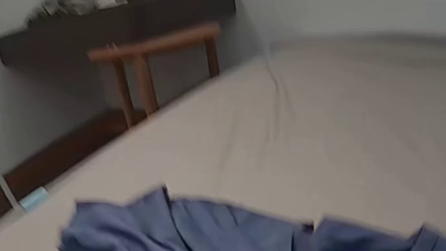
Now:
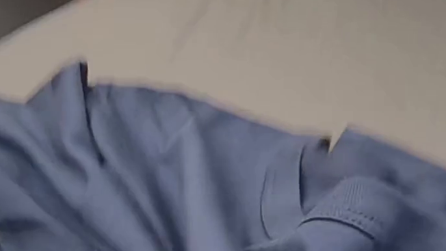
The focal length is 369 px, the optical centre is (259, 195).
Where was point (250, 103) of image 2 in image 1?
[270, 205]
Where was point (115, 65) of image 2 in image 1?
[182, 184]
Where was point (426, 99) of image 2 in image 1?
[383, 188]
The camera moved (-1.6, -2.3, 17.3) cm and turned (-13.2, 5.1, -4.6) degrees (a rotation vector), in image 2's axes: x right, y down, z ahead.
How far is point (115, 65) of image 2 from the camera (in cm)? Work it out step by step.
In image 1: (182, 184)
Lens distortion: too large to triangulate
Depth ≈ 30.7 cm
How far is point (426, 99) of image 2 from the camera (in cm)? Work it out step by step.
In image 1: (383, 188)
Lens distortion: too large to triangulate
Depth ≈ 28.2 cm
